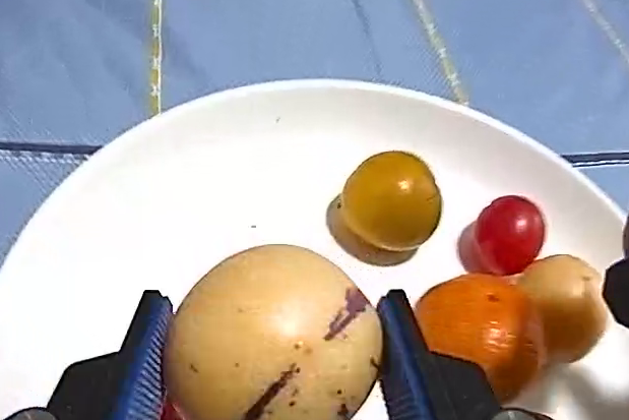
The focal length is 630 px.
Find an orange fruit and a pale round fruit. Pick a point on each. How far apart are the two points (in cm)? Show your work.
Orange fruit: at (475, 317), depth ≈ 17.9 cm
Pale round fruit: at (271, 354), depth ≈ 9.5 cm
Offset in the image plane ≈ 6.5 cm
Depth offset = 17.9 - 9.5 = 8.4 cm
Total distance = sqrt(offset in the image plane^2 + depth offset^2) = sqrt(6.5^2 + 8.4^2) = 10.6 cm
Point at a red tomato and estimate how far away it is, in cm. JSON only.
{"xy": [509, 235], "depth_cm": 22.2}
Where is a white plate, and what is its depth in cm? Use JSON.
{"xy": [165, 216], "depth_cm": 21.7}
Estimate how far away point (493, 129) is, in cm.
25.4
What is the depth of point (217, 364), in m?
0.096
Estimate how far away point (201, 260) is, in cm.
21.9
